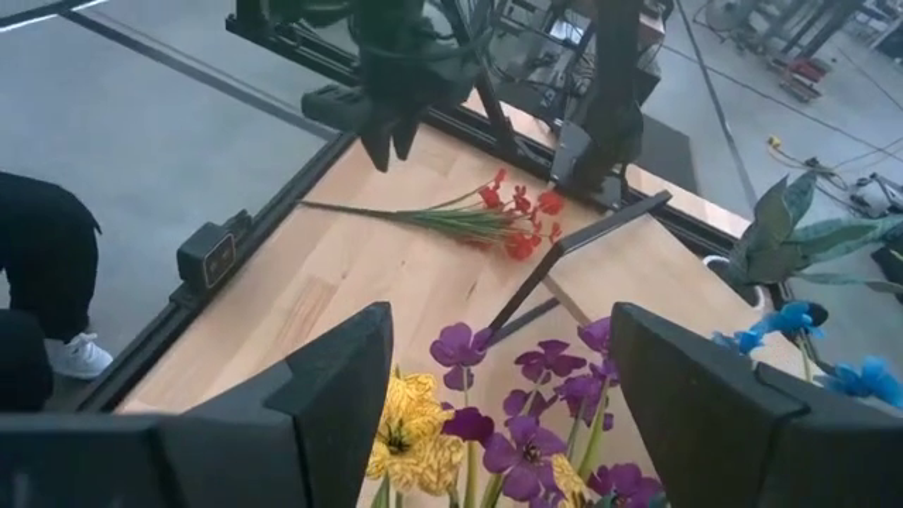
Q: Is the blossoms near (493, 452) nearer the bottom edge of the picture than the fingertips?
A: yes
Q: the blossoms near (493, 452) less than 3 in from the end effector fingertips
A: no
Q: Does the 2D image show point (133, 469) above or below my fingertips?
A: below
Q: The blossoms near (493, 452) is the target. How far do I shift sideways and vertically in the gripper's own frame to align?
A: 0.3 in to the right / 3.8 in down
